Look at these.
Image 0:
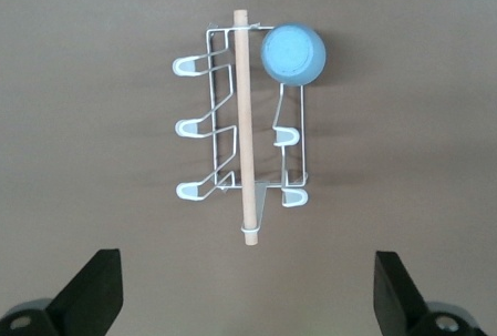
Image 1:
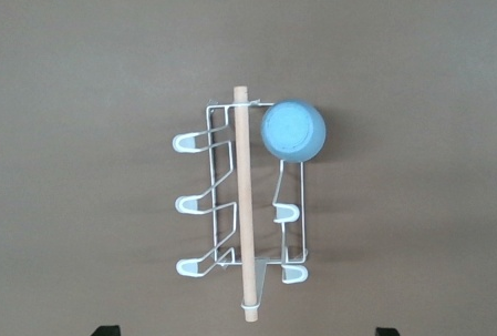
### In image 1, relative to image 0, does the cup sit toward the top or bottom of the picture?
bottom

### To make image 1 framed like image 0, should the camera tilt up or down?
down

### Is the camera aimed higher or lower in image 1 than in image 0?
higher

